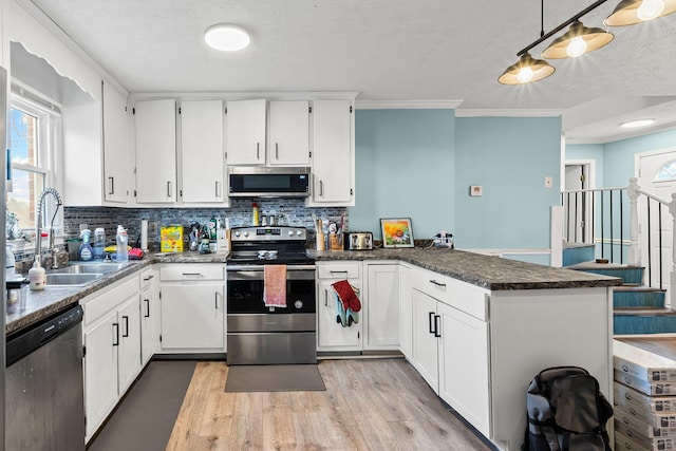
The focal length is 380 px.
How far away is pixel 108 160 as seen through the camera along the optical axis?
9.87 ft

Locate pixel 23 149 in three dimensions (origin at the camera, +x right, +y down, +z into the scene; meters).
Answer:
(-2.21, -0.53, 2.65)

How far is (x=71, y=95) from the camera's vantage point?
2.81 meters

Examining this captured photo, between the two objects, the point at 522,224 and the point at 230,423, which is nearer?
the point at 230,423

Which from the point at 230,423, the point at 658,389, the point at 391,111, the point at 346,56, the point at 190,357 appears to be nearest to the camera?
the point at 658,389

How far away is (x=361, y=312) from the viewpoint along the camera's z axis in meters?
3.22

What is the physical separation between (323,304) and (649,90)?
3614 millimetres

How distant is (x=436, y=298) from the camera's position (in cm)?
242

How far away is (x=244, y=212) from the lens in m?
3.75

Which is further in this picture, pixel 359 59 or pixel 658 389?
pixel 359 59

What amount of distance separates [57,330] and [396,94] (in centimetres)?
309

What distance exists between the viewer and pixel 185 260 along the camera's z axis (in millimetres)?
3113

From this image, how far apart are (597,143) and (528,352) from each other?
560 cm

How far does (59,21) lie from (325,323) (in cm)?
273

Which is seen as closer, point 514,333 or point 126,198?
point 514,333

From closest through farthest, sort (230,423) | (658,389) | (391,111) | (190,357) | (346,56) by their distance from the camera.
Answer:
(658,389), (230,423), (346,56), (190,357), (391,111)

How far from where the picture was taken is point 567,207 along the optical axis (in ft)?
19.9

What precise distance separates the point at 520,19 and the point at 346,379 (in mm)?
2676

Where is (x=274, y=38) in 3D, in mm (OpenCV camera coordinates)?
(-410, -1198, 2416)

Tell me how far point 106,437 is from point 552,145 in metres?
4.67

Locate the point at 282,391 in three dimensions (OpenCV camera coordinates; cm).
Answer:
(-39, 117, 267)

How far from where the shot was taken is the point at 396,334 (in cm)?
323

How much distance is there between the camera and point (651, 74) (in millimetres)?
3133
